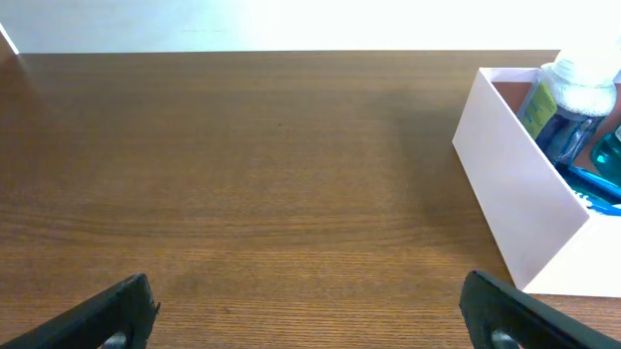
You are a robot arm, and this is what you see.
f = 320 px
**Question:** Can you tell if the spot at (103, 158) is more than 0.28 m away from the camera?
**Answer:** yes

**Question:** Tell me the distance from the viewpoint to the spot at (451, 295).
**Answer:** approx. 24.5 cm

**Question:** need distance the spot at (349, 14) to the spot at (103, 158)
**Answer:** approx. 43.6 cm

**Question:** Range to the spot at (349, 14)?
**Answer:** approx. 55.0 cm

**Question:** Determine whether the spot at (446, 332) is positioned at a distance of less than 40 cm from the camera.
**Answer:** yes

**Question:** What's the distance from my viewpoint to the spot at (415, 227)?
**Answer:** approx. 29.3 cm

